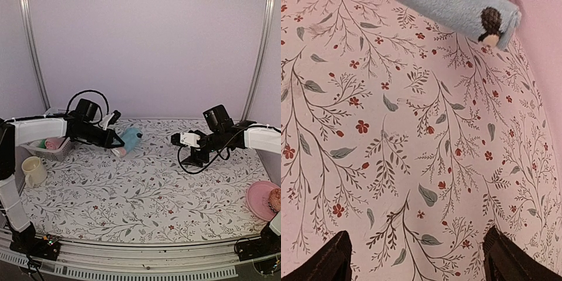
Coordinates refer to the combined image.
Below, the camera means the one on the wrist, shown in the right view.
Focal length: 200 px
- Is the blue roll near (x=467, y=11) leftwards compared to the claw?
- no
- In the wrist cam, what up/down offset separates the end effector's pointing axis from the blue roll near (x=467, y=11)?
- Roughly 5.0 in up.
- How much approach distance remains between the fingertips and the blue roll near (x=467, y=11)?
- It's 4.8 in.
